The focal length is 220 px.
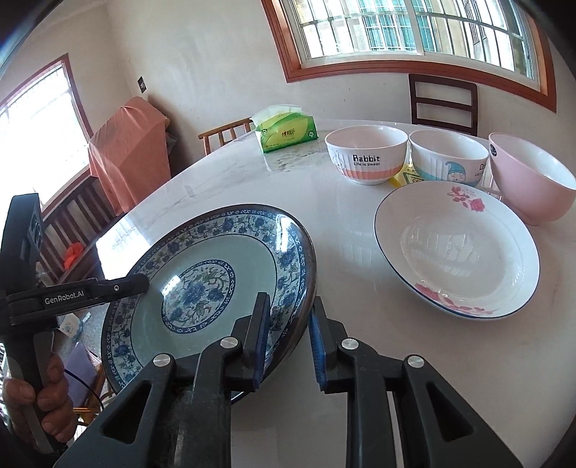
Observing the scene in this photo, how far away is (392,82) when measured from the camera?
0.760 m

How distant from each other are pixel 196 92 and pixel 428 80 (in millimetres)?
1677

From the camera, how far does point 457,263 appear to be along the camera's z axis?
157mm

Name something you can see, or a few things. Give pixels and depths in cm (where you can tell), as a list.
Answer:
- blue plates [216,259]: 19.1 cm
- blue cartoon bowl [448,157]: 17.8 cm
- green tissue pack [286,131]: 44.7 cm
- pink bowl [533,180]
- rabbit bowl [365,155]: 22.8 cm

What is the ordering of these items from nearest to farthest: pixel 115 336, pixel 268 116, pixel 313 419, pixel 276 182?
pixel 313 419
pixel 115 336
pixel 276 182
pixel 268 116

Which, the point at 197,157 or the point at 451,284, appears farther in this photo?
the point at 197,157

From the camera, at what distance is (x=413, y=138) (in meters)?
0.237

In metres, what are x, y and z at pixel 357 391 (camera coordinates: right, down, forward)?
(0.021, 0.044, 0.054)

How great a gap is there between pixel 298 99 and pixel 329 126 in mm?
774

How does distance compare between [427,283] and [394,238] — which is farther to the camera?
[394,238]

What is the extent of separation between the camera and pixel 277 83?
1.087 meters

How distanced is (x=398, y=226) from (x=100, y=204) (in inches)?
112.67

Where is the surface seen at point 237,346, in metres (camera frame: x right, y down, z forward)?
(-0.019, 0.039, 0.077)

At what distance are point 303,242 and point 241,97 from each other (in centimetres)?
156.0

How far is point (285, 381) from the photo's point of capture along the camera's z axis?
0.429ft

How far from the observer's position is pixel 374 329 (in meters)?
0.143

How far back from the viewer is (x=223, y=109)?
1.428 metres

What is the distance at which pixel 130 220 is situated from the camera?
43.4cm
